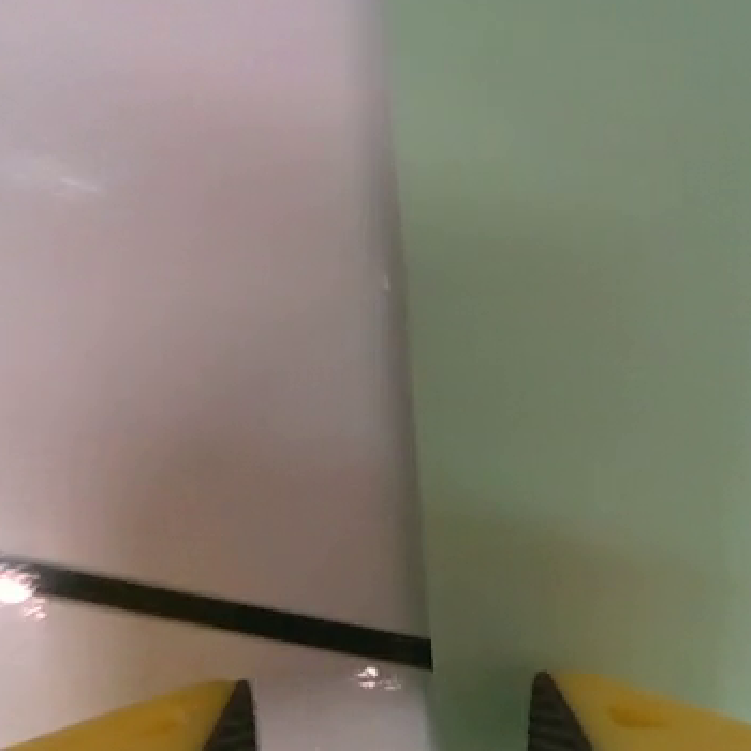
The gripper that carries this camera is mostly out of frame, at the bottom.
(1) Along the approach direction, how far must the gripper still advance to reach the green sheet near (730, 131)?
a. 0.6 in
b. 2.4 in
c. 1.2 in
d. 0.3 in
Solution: c
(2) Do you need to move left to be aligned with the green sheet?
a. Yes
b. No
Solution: b
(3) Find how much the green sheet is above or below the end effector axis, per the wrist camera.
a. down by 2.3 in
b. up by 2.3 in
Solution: b
